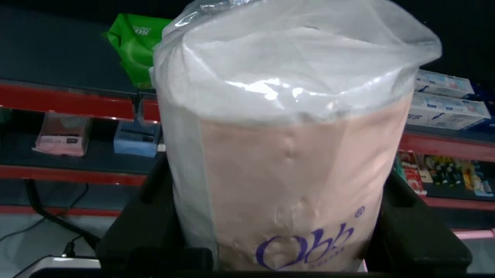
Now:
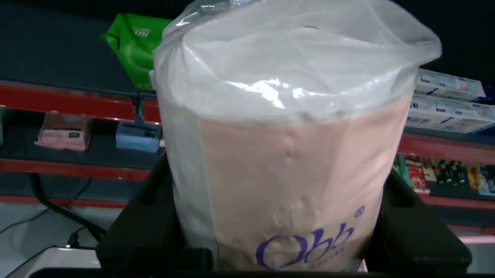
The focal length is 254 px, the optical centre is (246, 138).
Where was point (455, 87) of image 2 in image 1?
[444, 85]
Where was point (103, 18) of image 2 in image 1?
[103, 22]
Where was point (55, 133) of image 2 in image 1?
[53, 139]
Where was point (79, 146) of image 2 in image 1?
[77, 152]
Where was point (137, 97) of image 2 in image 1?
[136, 96]
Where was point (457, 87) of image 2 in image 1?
[446, 85]
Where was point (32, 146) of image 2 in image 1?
[29, 152]
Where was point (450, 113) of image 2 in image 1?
[441, 109]
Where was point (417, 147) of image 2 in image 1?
[412, 144]
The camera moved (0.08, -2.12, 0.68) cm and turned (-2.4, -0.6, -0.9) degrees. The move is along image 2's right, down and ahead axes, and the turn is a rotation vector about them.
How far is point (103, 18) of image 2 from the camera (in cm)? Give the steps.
Match in image 1: (103, 22)
Lens distortion: small
With the camera's turn undone = (103, 22) rotated by (2.4, 0.6, 0.9) degrees = (106, 7)
Disparity in y = 7 - 18 = -11 px
Pixels from centre = 7 - 138 = -131 px
Depth = (focal length * move down - pixels from centre * move ahead) / disparity = (254 * (-2.12) - (-131) * 0.68) / (-11) = (-538.48 - (-89.08)) / (-11) = -449.4 / (-11) = 40.9 cm
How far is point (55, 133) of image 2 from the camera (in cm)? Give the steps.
Match in image 1: (53, 139)
Lens distortion: small
With the camera's turn undone = (53, 139) rotated by (2.4, 0.6, 0.9) degrees = (57, 125)
Disparity in y = 125 - 133 = -8 px, too small to triangulate
Depth by eye ~ 69.5 cm
